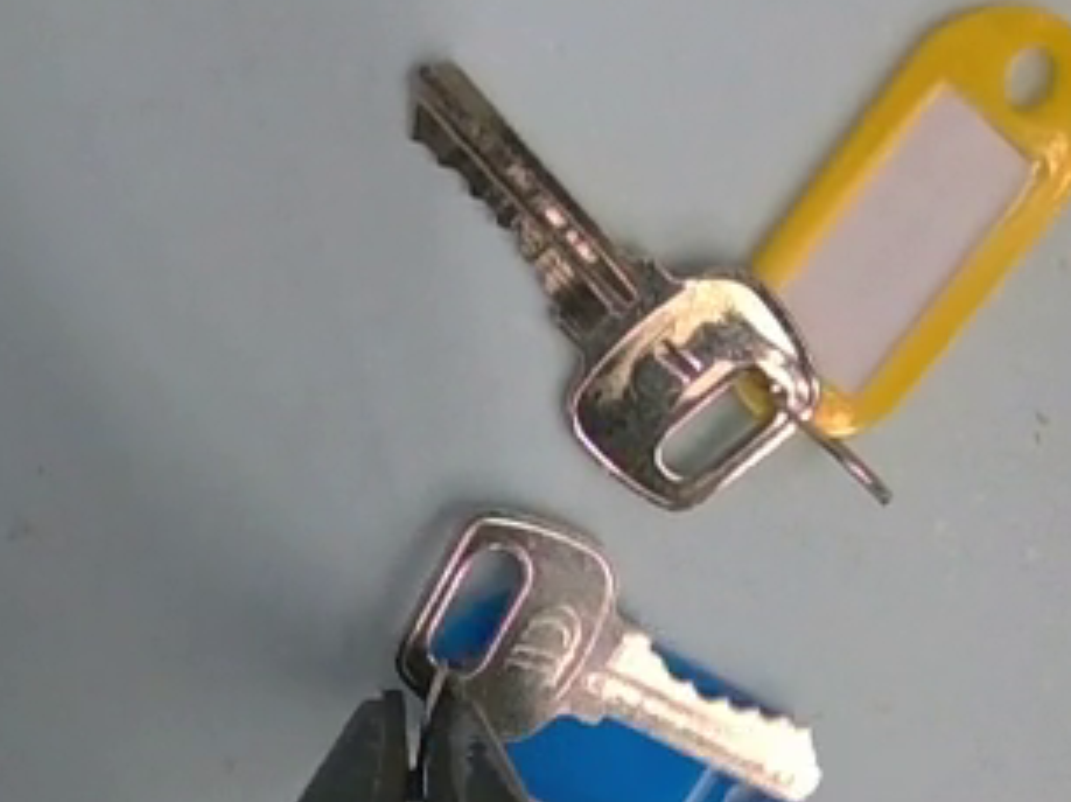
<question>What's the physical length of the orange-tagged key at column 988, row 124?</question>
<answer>Approximately 4.1 centimetres</answer>
